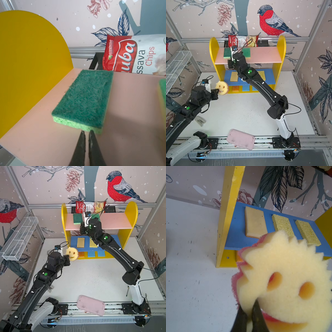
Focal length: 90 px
- Of the two, the chips bag located at (156,57) and the dark green sponge located at (84,97), which is closest to the camera?
- the dark green sponge
- Of the two, point (76,19) and point (90,93), which is closest to the camera?
- point (90,93)
- Of the two, point (123,24) and point (31,143), which is closest to the camera?
- point (31,143)
- Of the two, point (2,91) and point (122,22), which is closest to the camera?
- point (2,91)
- Would point (43,60) be more than 10 inches from the camera in this shot? Write 1 for yes and 0 for no.
- 0
- Can you estimate how far point (122,22) is from the chips bag located at (156,57) in inches?
- about 6.4 inches
- Can you estimate how far the dark green sponge located at (84,97) is from point (76,19) in inches?
- about 13.4 inches
